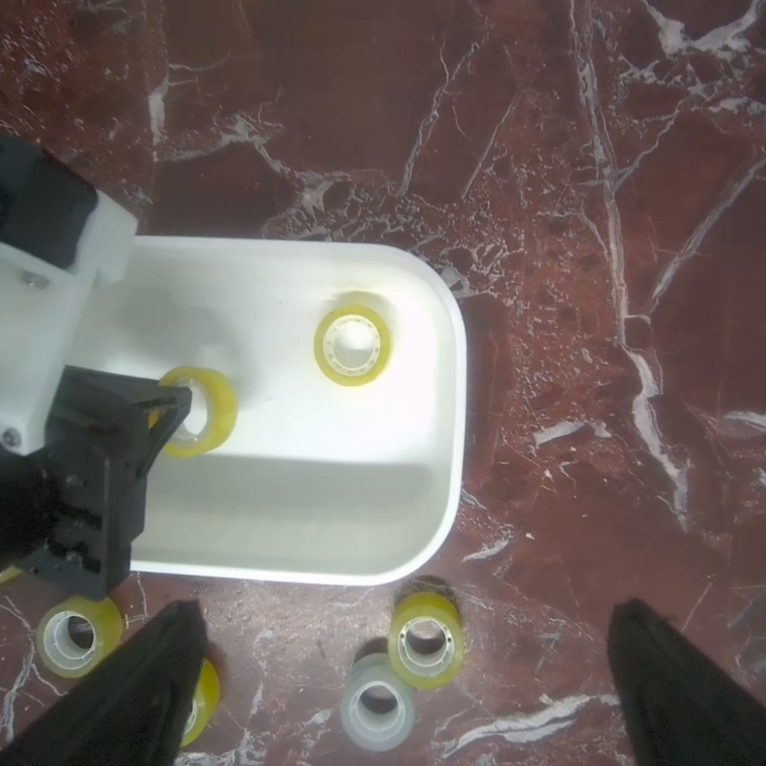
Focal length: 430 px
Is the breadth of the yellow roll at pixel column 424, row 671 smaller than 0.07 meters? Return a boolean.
true

